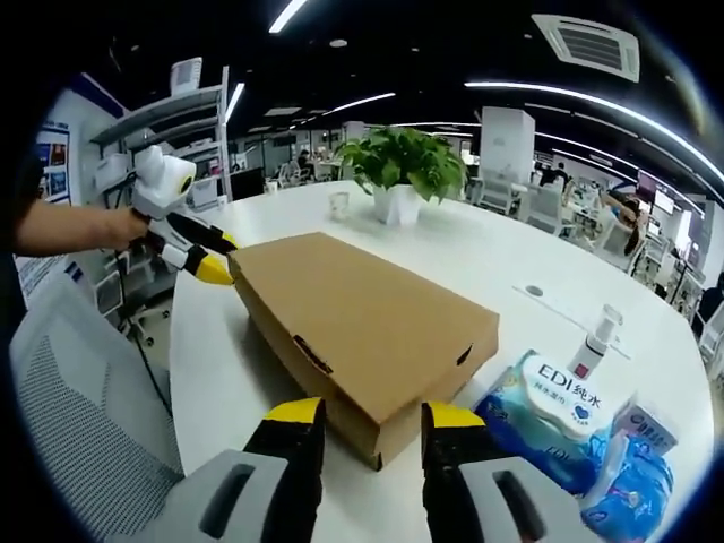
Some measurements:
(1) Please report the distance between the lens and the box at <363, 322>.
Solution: ~15.7 cm.
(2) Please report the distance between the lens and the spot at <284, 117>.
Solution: ~492.1 cm.
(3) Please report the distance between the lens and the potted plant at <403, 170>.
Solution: ~57.6 cm.
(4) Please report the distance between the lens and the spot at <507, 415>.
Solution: ~15.5 cm.
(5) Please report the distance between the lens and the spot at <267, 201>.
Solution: ~111.2 cm.
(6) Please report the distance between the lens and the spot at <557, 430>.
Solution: ~11.9 cm.
